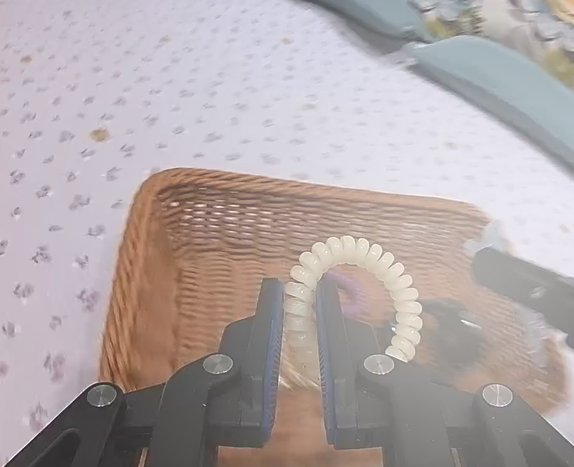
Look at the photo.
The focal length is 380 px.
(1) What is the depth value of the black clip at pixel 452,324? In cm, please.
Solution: 23.7 cm.
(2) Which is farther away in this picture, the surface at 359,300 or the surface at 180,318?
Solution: The surface at 359,300.
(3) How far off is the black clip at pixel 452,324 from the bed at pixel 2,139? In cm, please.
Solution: 42.4 cm.
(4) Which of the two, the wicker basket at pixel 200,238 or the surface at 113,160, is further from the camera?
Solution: The surface at 113,160.
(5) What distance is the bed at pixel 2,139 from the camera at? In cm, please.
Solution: 29.2 cm.
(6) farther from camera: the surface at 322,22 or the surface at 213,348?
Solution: The surface at 322,22.
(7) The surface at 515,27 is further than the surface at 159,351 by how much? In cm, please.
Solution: 48.3 cm.
